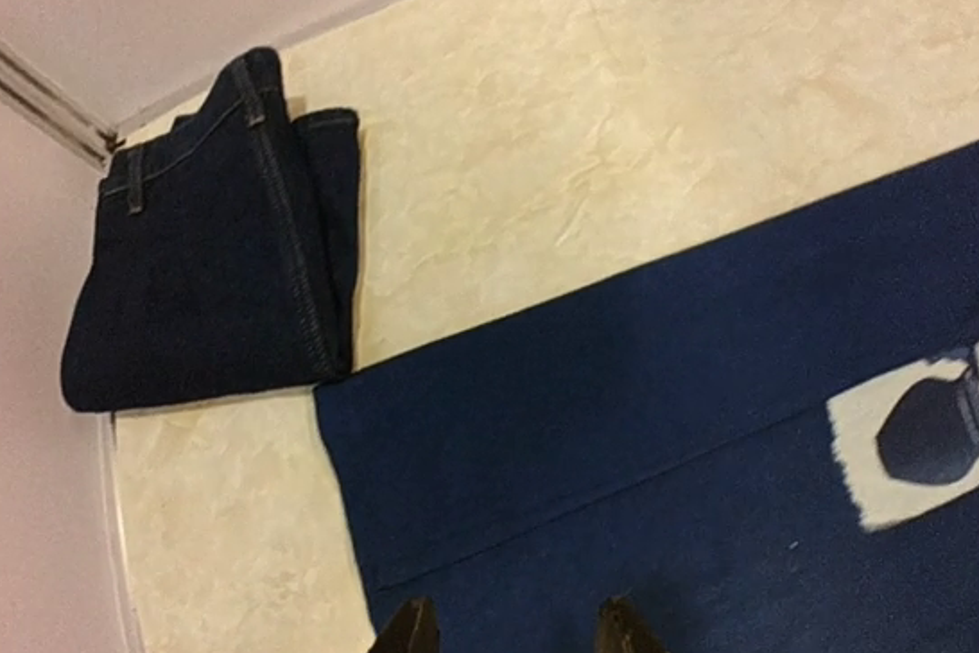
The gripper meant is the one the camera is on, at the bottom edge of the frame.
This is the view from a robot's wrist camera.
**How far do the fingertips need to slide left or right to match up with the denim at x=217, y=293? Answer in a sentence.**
For the fingers to line up with the denim at x=217, y=293, the hand should shift 18.4 cm to the left.

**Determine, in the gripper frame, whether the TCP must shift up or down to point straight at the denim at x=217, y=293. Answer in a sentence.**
To aim directly at the denim at x=217, y=293, the end effector must shift, in its own frame, down.

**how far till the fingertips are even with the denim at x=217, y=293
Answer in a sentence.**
Along the gripper's pointing direction, the denim at x=217, y=293 lies ahead of the fingertips by 25.7 cm.

